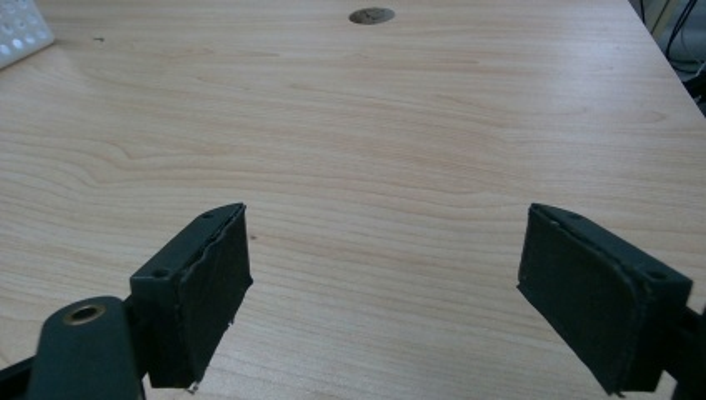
Nearer to camera: the spot at (575, 377), or the spot at (122, 149)?
The spot at (575, 377).
how far apart the spot at (430, 132) and the spot at (360, 115)
I need it in millimetres. No need to be exact.
Around 50 millimetres.
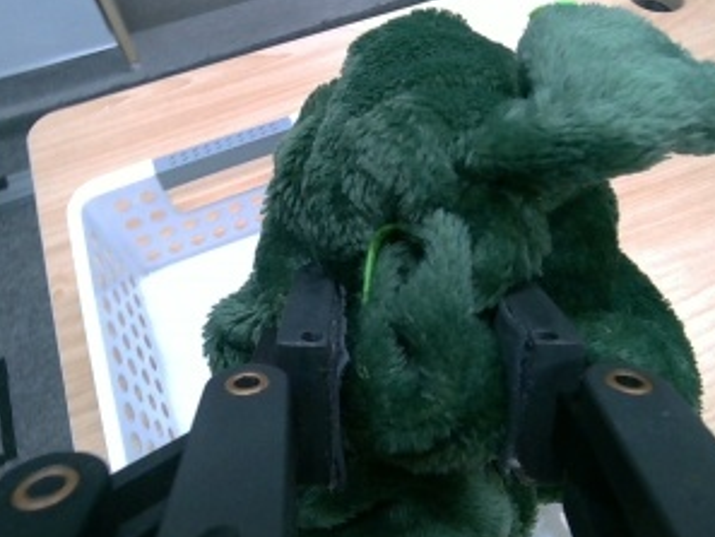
how far apart the spot at (87, 254) and the spot at (566, 432)
I need it in millimetres. No need to be exact.
Around 236 millimetres.
